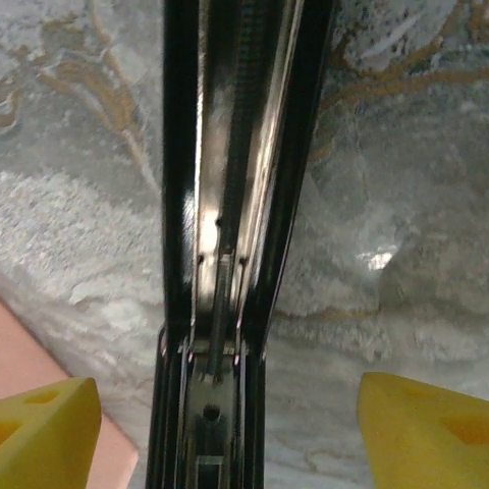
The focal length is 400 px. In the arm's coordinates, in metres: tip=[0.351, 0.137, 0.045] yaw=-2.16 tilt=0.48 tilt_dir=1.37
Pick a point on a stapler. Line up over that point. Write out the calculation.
Stapler: pixel (245, 60)
Where the gripper would land: (232, 388)
Offset right in the picture ≈ -0.003 m
Offset up in the picture ≈ 0.070 m
Picture right, in the arm's axes = (cos(yaw), sin(yaw)) = (cos(-2.16), sin(-2.16)) = (-0.556, -0.831)
Picture up, in the arm's axes = (-sin(yaw), cos(yaw)) = (0.831, -0.556)
Move = offset right × picture right + offset up × picture up = -0.003 × (-0.556, -0.831) + 0.070 × (0.831, -0.556) = (0.060, -0.036) m
Goal = tip + move = (0.351, 0.137) + (0.060, -0.036) = (0.411, 0.101) m
Distance to move = √(0.060² + (-0.036)²) = 0.070 m
Lined up before the move (within 0.02 m)? 0.070 ≥ 0.02, so no
